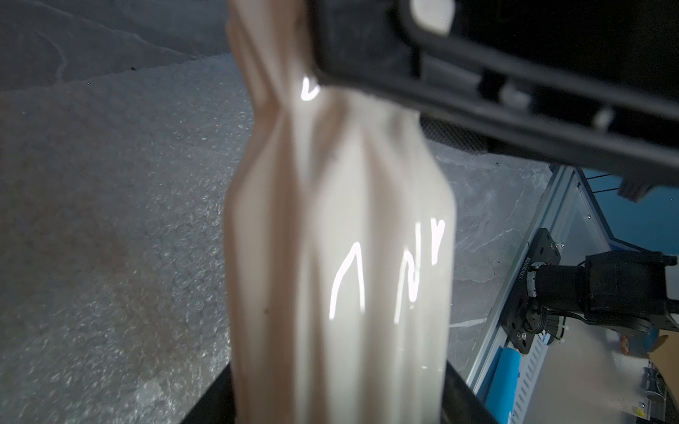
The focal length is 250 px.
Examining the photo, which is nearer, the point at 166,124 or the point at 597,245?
the point at 166,124

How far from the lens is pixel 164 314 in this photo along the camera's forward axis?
17.7 cm

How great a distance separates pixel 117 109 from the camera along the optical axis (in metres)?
0.180

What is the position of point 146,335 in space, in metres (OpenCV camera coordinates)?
(-0.129, 0.078, 0.172)

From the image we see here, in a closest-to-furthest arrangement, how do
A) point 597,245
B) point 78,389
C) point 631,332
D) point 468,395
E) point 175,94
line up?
point 468,395
point 78,389
point 175,94
point 631,332
point 597,245

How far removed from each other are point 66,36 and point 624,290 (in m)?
0.579

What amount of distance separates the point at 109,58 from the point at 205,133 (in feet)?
0.244

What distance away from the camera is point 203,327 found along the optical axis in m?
0.187

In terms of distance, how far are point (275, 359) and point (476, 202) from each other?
0.375 meters

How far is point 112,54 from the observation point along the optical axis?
18.3 cm

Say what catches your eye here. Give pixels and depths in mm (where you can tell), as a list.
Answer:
- bubble wrap [103, 225]: 169 mm
- vase [339, 244]

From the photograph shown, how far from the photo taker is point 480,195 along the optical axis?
369 mm

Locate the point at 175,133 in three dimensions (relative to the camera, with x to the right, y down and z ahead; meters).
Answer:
(-0.125, -0.056, 0.195)

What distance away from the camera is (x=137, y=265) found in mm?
174

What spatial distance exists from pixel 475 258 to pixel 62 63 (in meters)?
0.437

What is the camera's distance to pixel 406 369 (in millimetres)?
60

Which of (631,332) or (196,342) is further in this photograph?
(631,332)

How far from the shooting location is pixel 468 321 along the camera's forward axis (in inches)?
12.78
